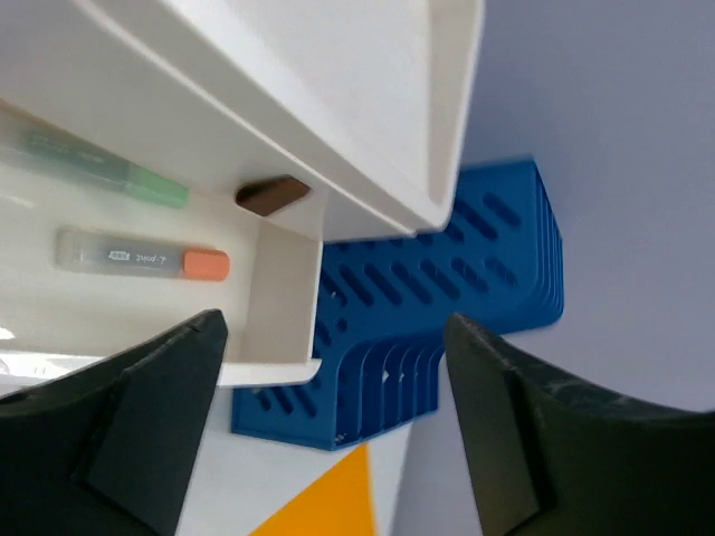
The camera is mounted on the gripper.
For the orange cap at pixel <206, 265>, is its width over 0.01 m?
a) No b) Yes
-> b
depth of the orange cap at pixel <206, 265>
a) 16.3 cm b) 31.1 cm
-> b
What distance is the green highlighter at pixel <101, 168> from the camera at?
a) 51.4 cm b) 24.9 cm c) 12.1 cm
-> b
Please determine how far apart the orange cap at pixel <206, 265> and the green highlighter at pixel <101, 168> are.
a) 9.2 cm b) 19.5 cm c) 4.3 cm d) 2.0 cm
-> a
